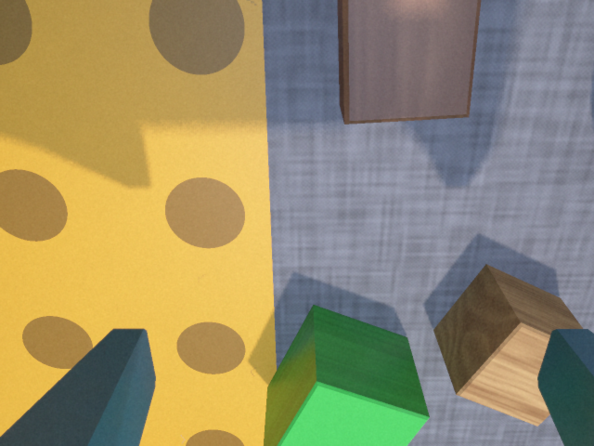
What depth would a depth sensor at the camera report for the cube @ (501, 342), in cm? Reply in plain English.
Close to 14.5 cm.
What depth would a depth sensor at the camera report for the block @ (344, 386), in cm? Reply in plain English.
Close to 14.7 cm.
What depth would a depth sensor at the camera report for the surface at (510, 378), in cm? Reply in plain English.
Close to 15.1 cm.
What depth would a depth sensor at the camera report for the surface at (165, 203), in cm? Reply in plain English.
Close to 15.8 cm.
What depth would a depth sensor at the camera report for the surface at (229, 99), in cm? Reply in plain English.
Close to 14.3 cm.
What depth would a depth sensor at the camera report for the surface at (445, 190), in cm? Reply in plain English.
Close to 15.6 cm.
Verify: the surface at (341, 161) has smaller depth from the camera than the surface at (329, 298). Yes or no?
yes
